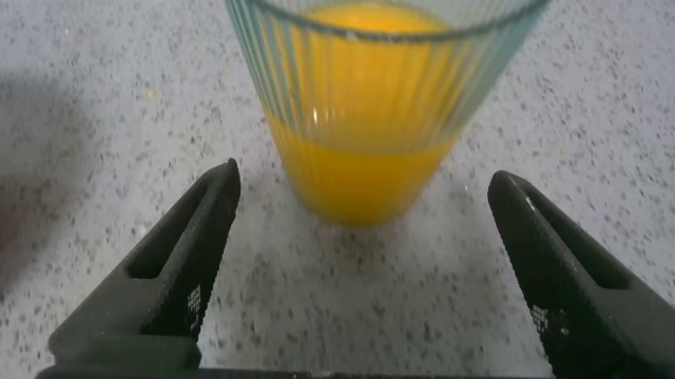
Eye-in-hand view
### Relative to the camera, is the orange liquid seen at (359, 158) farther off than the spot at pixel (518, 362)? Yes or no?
no

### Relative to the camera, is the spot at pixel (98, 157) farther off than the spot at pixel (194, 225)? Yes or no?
yes

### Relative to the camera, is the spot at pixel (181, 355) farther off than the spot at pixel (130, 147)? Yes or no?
no

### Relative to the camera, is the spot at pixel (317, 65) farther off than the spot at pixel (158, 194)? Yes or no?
no

